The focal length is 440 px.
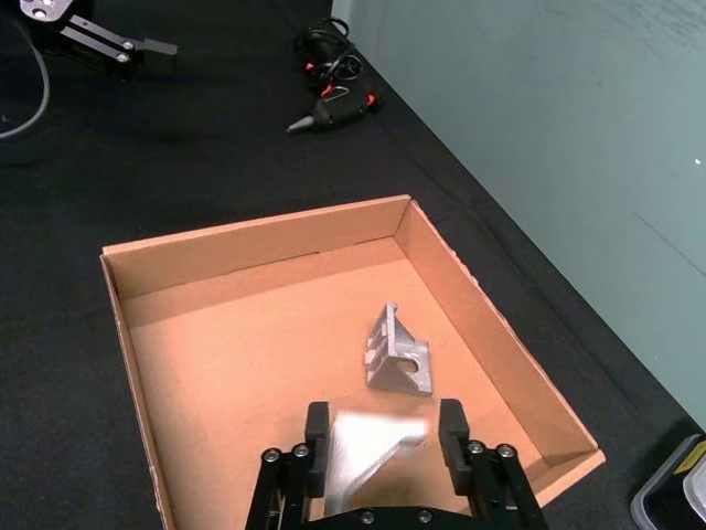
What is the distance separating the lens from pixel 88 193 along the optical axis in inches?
11.43

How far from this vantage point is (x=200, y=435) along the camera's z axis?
0.216 m

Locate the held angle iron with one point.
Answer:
(368, 447)

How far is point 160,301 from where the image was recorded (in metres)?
0.255

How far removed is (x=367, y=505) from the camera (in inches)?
8.45

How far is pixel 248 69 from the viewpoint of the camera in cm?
44.1

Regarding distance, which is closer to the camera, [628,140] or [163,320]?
[163,320]

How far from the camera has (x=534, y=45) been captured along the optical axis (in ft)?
2.078

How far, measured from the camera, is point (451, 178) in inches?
16.27

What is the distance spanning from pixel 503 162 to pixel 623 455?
1.797ft

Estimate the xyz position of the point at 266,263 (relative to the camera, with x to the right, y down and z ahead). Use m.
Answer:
(-0.057, -0.002, 0.291)

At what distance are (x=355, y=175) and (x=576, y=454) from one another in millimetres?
262

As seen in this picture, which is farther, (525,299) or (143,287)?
(525,299)

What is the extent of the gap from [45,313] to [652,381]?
40.0 centimetres

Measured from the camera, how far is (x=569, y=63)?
59.4 cm

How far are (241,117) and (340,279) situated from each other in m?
0.190

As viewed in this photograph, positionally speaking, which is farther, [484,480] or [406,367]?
[406,367]

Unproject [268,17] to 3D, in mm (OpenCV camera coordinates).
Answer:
(-103, -306, 530)
